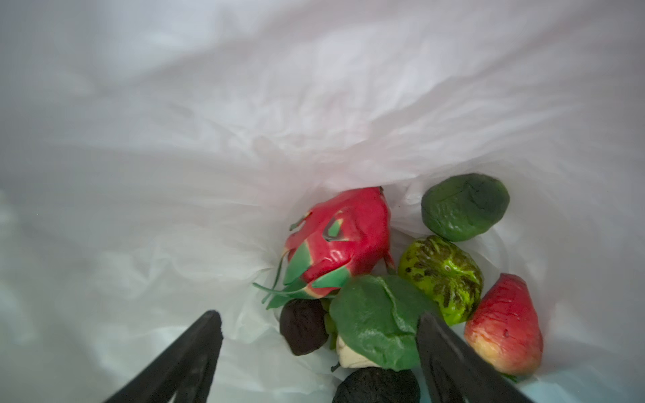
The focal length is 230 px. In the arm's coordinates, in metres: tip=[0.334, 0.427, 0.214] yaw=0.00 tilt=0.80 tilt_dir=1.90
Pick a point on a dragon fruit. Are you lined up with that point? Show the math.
Dragon fruit: pixel (339, 245)
Where the gripper would land if lowered straight down: (354, 295)
Gap right in the picture ≈ -0.015 m
Gap up in the picture ≈ 0.037 m
Picture right, in the arm's axes = (cos(yaw), sin(yaw)) = (cos(0.00), sin(0.00)) = (1.000, 0.000)
Picture up, in the arm's axes = (-sin(yaw), cos(yaw)) = (0.000, 1.000)
Move = gap right × picture right + gap up × picture up = -0.015 × (1.000, 0.000) + 0.037 × (0.000, 1.000) = (-0.015, 0.037) m
Target = tip + move = (0.334, 0.427) + (-0.015, 0.037) = (0.319, 0.464) m
Length of the move = √((-0.015)² + 0.037²) = 0.040 m
Lined up (within 0.02 m)? 0.040 ≥ 0.02, so no
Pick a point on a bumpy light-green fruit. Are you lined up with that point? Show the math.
Bumpy light-green fruit: pixel (435, 266)
Where the gripper would land if lowered straight down: (354, 295)
Gap right in the picture ≈ 0.067 m
Gap up in the picture ≈ 0.020 m
Picture right, in the arm's axes = (cos(yaw), sin(yaw)) = (cos(0.00), sin(0.00)) = (1.000, 0.000)
Picture up, in the arm's axes = (-sin(yaw), cos(yaw)) = (0.000, 1.000)
Move = gap right × picture right + gap up × picture up = 0.067 × (1.000, 0.000) + 0.020 × (0.000, 1.000) = (0.067, 0.020) m
Target = tip + move = (0.334, 0.427) + (0.067, 0.020) = (0.401, 0.447) m
Length of the move = √(0.067² + 0.020²) = 0.070 m
Lined up (within 0.02 m)? 0.070 ≥ 0.02, so no
